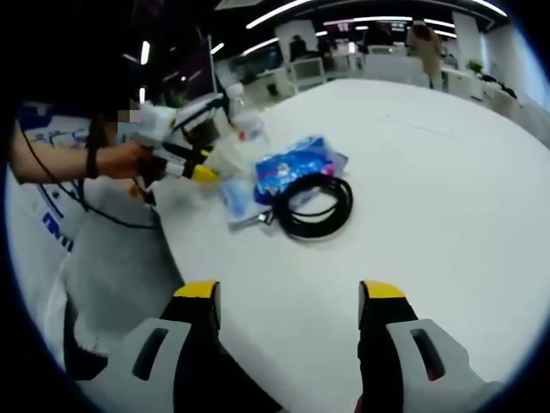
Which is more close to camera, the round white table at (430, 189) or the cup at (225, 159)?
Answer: The round white table
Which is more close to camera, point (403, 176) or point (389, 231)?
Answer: Point (389, 231)
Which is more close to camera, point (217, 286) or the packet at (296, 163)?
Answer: Point (217, 286)
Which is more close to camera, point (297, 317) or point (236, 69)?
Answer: Point (297, 317)
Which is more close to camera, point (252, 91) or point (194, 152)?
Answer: Point (194, 152)
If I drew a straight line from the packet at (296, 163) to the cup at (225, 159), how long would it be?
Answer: About 129 mm
